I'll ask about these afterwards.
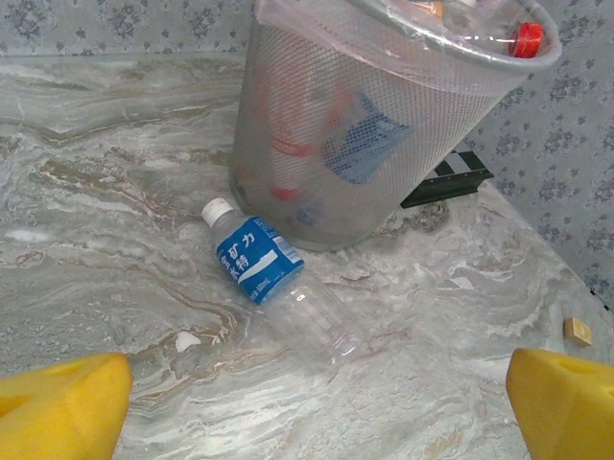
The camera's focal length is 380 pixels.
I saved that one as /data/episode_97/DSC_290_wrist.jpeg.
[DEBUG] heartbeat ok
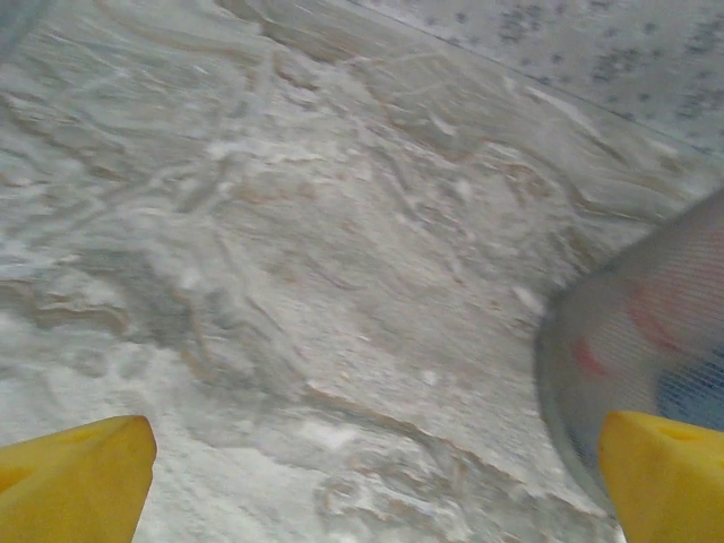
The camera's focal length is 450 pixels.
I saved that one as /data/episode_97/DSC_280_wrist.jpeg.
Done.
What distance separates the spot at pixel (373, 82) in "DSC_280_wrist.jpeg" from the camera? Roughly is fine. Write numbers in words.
Sixteen inches
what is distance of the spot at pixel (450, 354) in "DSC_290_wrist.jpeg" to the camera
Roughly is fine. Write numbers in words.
Seventeen inches
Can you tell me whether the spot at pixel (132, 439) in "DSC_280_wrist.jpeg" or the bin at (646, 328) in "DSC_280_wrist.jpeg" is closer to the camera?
The spot at pixel (132, 439) in "DSC_280_wrist.jpeg"
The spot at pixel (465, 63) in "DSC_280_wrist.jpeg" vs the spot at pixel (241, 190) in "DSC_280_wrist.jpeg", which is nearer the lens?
The spot at pixel (241, 190) in "DSC_280_wrist.jpeg"
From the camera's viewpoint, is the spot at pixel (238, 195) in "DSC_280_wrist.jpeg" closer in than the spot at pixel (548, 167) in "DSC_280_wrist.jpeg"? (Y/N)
Y
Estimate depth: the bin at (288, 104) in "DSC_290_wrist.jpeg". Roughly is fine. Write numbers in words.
Twelve inches
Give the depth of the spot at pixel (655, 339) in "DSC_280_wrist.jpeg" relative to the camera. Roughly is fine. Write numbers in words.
Ten inches
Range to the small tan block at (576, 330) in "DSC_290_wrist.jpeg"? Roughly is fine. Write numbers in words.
Twenty inches
